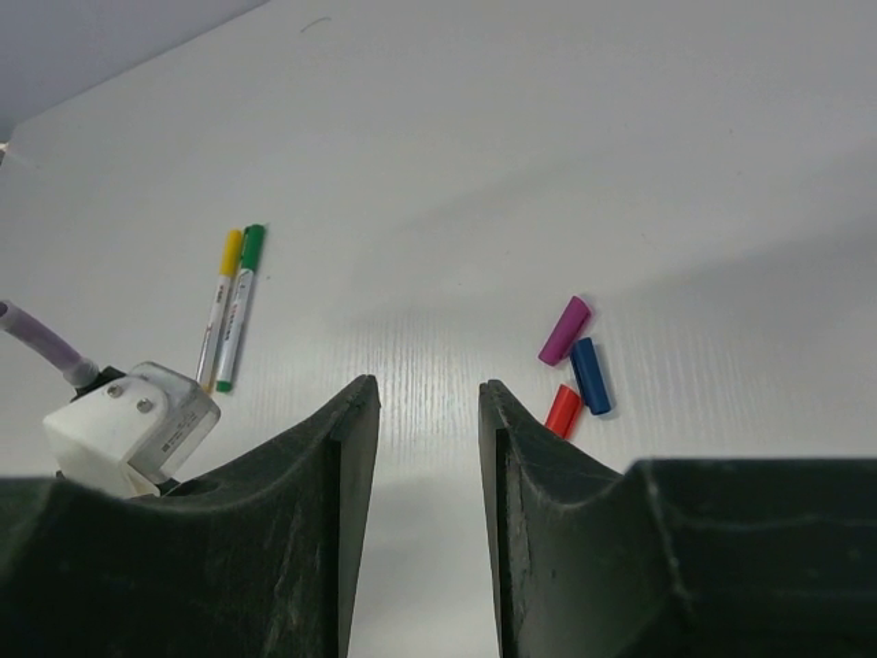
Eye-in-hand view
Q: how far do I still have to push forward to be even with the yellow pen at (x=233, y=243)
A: 255 millimeters in the pointing direction.
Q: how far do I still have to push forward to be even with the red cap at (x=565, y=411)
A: 68 millimeters in the pointing direction.
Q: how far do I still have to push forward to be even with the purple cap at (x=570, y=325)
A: 113 millimeters in the pointing direction.
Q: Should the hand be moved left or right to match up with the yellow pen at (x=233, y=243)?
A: Should be left.
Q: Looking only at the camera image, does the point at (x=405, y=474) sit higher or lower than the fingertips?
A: The point at (x=405, y=474) is lower in the camera image.
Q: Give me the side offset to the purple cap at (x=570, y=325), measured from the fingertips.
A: Roughly 72 millimeters right for the purple cap at (x=570, y=325).
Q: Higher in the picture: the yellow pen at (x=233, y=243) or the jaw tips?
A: In the picture, the yellow pen at (x=233, y=243) appears higher than the jaw tips.
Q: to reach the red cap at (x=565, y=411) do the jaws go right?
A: yes
